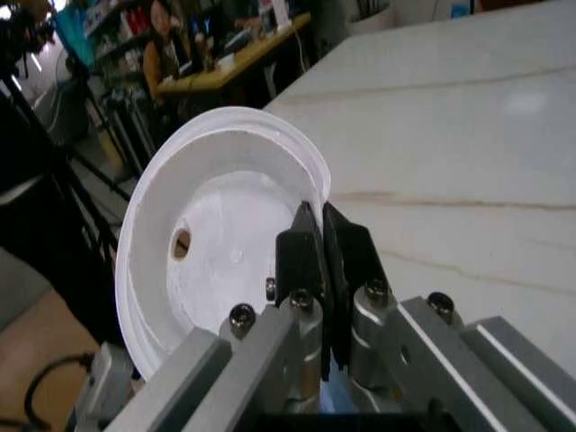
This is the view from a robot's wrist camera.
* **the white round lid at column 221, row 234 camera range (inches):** 6.0
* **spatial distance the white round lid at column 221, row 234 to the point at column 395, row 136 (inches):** 18.1
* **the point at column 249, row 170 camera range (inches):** 6.1
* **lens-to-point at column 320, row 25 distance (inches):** 118.2
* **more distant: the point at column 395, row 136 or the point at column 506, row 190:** point at column 395, row 136
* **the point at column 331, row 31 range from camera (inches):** 120.3
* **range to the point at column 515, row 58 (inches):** 21.9
